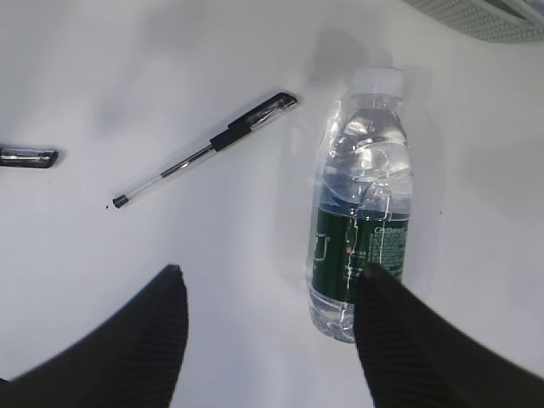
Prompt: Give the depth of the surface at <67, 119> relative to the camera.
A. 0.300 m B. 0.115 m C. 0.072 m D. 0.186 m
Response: A

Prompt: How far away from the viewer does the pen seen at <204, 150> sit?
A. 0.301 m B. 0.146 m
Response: A

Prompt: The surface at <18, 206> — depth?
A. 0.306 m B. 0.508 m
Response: A

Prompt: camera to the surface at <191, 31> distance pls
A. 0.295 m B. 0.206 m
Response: A

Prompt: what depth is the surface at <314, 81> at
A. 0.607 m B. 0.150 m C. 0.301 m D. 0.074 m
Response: C

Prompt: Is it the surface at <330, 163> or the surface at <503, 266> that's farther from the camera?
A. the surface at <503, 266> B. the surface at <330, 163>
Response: A

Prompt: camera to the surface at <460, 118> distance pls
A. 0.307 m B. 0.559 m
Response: A

